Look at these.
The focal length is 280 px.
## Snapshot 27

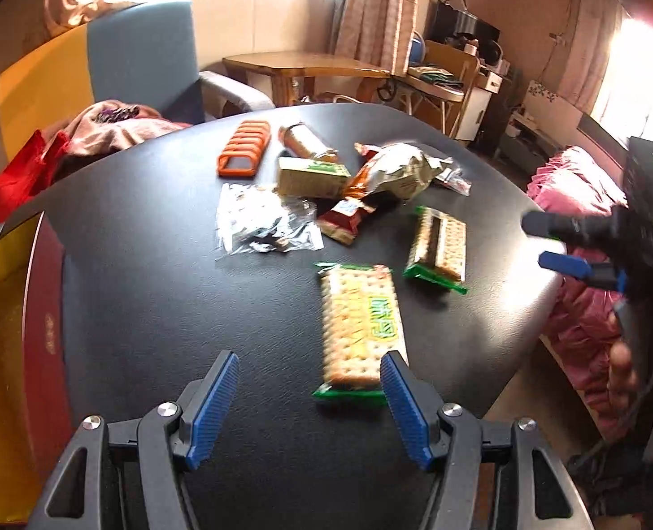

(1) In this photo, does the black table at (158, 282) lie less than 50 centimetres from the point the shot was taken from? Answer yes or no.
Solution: Yes
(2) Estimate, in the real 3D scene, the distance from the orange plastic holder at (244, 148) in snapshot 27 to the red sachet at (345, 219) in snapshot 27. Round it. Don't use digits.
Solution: Seventeen centimetres
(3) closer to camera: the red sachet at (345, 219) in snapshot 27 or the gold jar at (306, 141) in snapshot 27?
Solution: The red sachet
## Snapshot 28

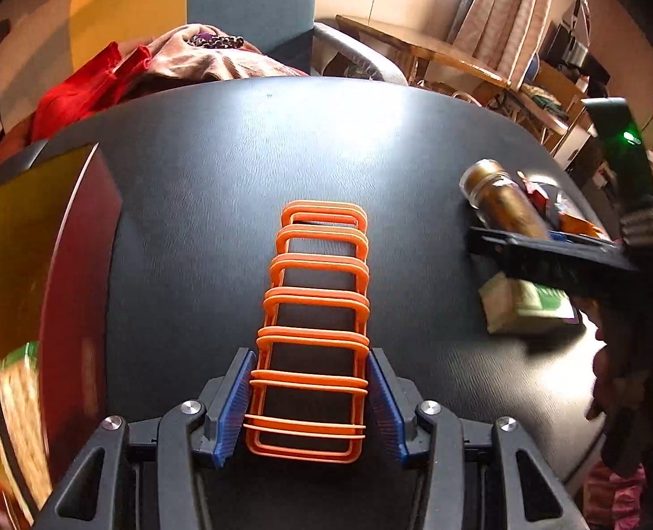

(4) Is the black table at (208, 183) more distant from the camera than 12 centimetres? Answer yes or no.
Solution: Yes
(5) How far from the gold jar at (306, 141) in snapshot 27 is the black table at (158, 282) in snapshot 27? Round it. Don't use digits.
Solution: Twenty-three centimetres
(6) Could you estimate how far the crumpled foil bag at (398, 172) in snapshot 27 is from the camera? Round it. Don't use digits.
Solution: Twenty-five centimetres
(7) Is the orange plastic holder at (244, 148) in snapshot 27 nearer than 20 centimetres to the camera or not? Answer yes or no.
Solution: No
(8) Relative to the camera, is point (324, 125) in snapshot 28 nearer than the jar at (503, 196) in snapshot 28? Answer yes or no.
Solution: No
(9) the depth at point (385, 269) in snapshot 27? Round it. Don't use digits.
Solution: Twenty-one centimetres
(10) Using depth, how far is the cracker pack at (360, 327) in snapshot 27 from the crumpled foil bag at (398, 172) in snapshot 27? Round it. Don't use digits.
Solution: Sixteen centimetres
